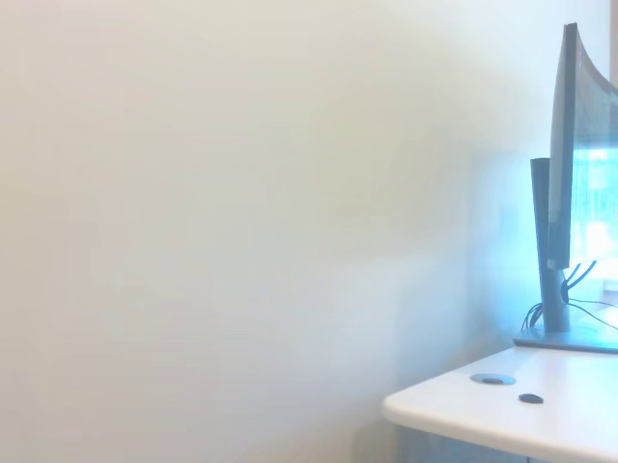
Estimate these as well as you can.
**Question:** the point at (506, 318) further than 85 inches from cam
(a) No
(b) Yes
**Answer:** (a)

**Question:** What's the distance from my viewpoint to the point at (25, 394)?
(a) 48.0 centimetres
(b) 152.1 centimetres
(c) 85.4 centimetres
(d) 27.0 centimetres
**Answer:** (a)

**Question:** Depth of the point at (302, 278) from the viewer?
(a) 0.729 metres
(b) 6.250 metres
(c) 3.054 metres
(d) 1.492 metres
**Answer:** (a)

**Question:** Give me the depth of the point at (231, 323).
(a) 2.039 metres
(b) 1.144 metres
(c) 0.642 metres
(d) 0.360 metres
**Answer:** (c)

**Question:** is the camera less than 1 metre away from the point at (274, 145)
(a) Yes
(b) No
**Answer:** (a)

